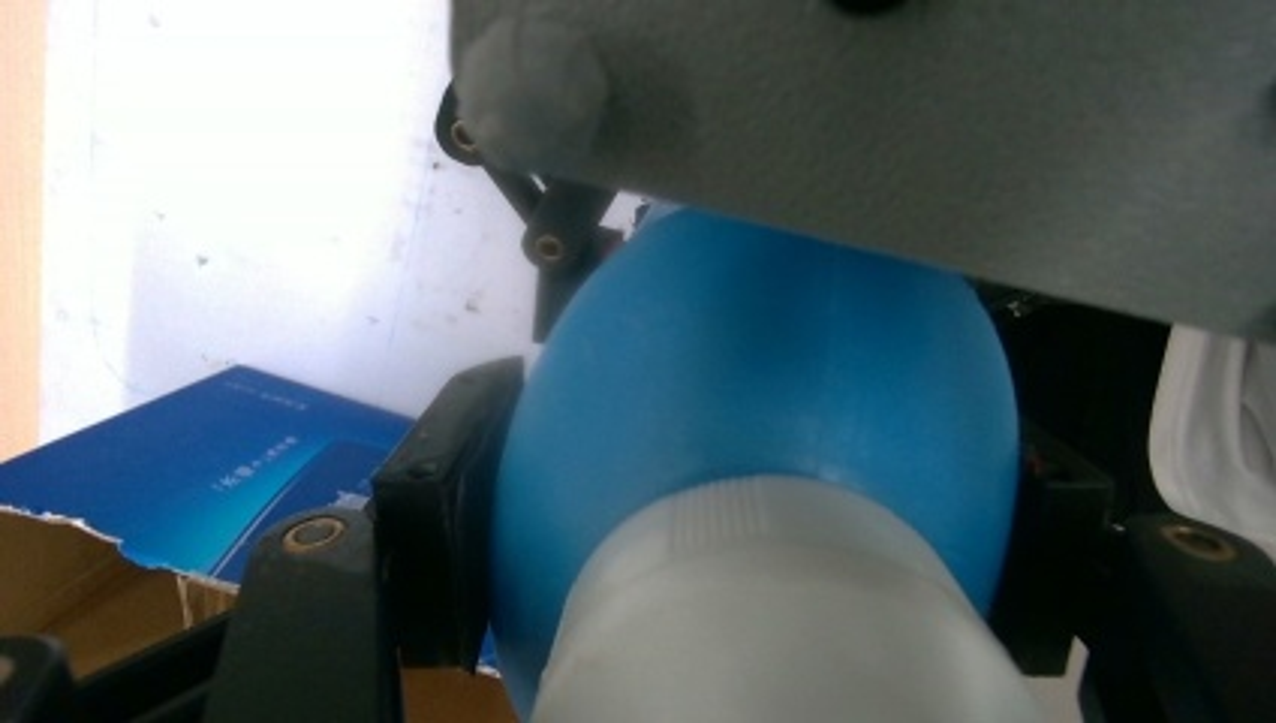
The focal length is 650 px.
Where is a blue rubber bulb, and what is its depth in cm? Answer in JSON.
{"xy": [762, 353], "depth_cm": 6.7}
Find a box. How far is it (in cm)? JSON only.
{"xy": [139, 504], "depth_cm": 25.4}
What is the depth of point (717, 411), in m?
0.065
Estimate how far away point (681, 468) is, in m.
0.065
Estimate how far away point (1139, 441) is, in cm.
38.9
